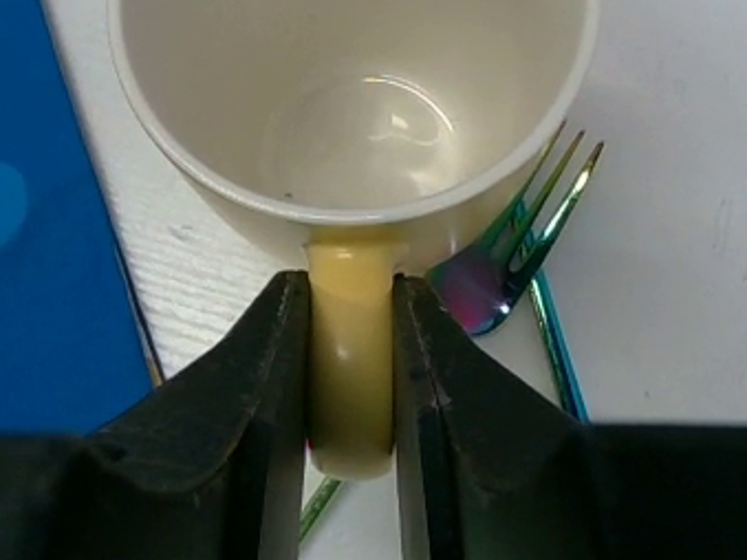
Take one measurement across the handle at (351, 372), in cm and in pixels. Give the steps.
True span: about 3.6 cm
Edge pixels: (350, 479), (353, 241)
Span in pixels = sqrt((353 - 350)^2 + (479 - 241)^2) = 238 px
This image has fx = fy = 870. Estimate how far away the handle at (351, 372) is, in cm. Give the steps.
Depth = focal length * true span / span in pixels = 870 * 3.6 / 238 = 13.2 cm
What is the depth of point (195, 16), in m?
0.164
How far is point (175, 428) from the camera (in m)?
0.080
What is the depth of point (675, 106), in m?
0.238
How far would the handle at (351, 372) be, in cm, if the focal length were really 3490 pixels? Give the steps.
Depth = focal length * true span / span in pixels = 3490 * 3.6 / 238 = 52.8 cm
